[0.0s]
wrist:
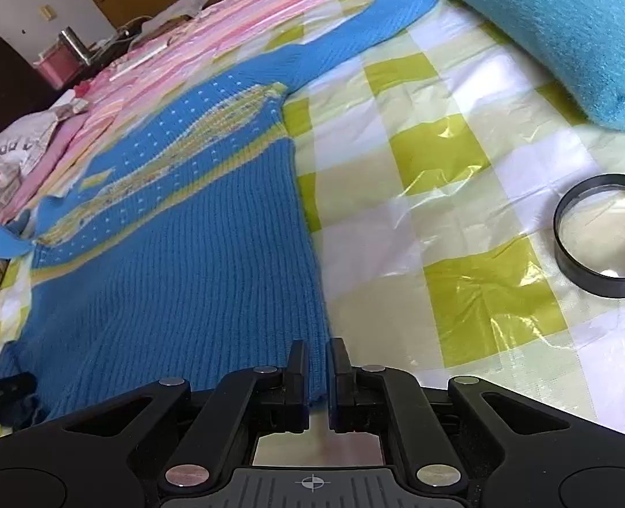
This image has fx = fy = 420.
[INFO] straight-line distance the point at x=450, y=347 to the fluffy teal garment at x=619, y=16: 0.203 m.
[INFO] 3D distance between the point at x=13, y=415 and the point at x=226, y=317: 0.189 m.
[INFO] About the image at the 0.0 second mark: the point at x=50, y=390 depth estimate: 0.272 m.
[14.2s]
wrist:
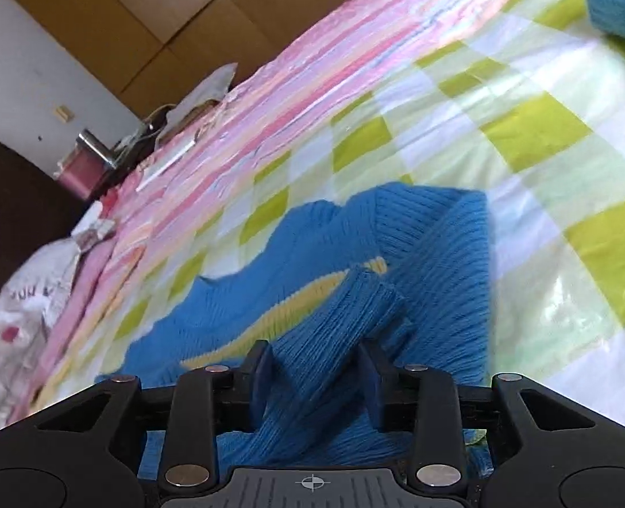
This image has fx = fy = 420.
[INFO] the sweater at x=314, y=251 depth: 0.263 m.
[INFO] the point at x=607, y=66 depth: 0.206 m.
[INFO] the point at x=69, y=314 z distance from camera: 0.745 m.
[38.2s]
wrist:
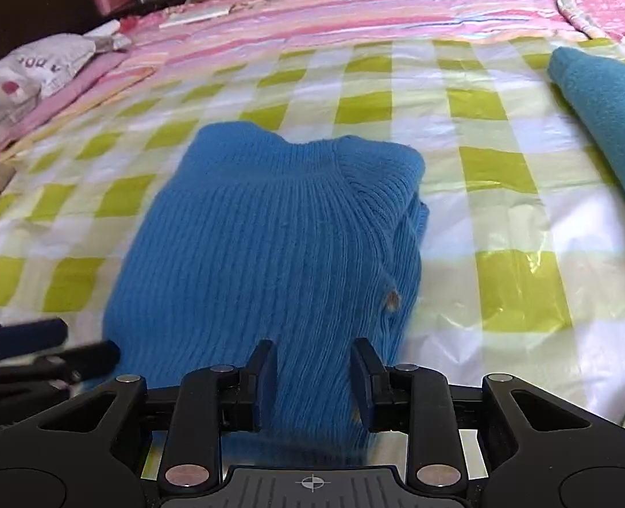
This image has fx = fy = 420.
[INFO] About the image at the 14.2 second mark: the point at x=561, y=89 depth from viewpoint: 0.230 m.
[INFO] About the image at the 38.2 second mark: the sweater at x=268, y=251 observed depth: 0.221 m.
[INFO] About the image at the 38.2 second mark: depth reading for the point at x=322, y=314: 0.188 m.
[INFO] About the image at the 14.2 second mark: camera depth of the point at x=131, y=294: 0.577 m.
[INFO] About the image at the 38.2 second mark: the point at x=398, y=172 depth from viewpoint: 0.254 m.
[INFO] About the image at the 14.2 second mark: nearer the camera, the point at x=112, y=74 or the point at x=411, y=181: The point at x=411, y=181.
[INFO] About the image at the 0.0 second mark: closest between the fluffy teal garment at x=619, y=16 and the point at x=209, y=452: The point at x=209, y=452.
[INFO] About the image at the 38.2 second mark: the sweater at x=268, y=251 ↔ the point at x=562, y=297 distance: 0.171 m.
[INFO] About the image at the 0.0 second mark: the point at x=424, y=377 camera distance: 0.173 m.
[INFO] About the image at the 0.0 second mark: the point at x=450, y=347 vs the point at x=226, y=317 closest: The point at x=450, y=347.
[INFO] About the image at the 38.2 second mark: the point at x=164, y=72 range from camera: 0.733 m.
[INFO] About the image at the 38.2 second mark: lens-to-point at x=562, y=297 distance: 0.221 m.
